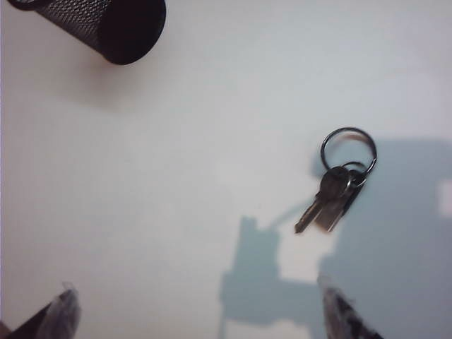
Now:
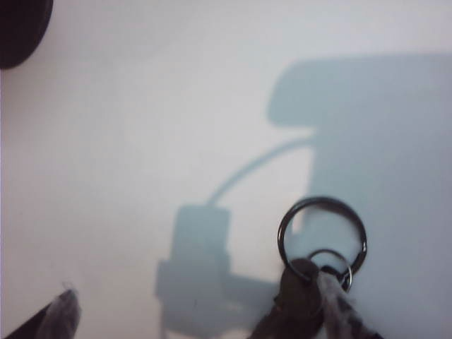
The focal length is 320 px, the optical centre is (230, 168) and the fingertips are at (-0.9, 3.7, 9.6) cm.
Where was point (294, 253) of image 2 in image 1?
[332, 162]
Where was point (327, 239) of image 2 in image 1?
[353, 156]
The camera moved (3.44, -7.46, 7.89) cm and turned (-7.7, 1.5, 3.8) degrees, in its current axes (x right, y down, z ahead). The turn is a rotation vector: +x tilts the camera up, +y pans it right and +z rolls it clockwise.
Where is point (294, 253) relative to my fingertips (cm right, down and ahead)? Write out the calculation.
Match in image 1: (332, 162)
Lens distortion: small
With the camera's turn undone = (332, 162) rotated by (7.7, -1.5, -3.8) degrees = (322, 112)
Disparity in y = 112 - 253 = -141 px
Pixels from centre = 112 - 168 = -56 px
Depth = (focal length * move down - pixels from centre * move ahead) / disparity = (320 * (-7.46) - (-56) * 7.89) / (-141) = (-2387.2 - (-441.84)) / (-141) = -1945.36 / (-141) = 13.8 cm
Right of the camera = (x - centre x) * depth / focal length = (294 - 230) * 13.8 / 320 = 2.8 cm
Down from the camera = (y - centre y) * depth / focal length = (253 - 168) * 13.8 / 320 = 3.7 cm
Offset = (right, down, depth) - fingertips = (2.8, 3.7, 13.8) - (-0.9, 3.7, 9.6) = (3.7, 0.0, 4.2) cm
Is that point where the fingertips would close? no
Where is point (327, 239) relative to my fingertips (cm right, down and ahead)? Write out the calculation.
Match in image 1: (353, 156)
Lens distortion: small
With the camera's turn undone = (353, 156) rotated by (7.7, -1.5, -3.8) degrees = (343, 105)
Disparity in y = 105 - 239 = -134 px
Pixels from centre = 105 - 168 = -63 px
Depth = (focal length * move down - pixels from centre * move ahead) / disparity = (320 * (-7.46) - (-63) * 7.89) / (-134) = (-2387.2 - (-497.07)) / (-134) = -1890.13 / (-134) = 14.1 cm
Right of the camera = (x - centre x) * depth / focal length = (327 - 230) * 14.1 / 320 = 4.3 cm
Down from the camera = (y - centre y) * depth / focal length = (239 - 168) * 14.1 / 320 = 3.1 cm
Offset = (right, down, depth) - fingertips = (4.3, 3.1, 14.1) - (-0.9, 3.7, 9.6) = (5.2, -0.6, 4.5) cm
Is that point where the fingertips would close? no
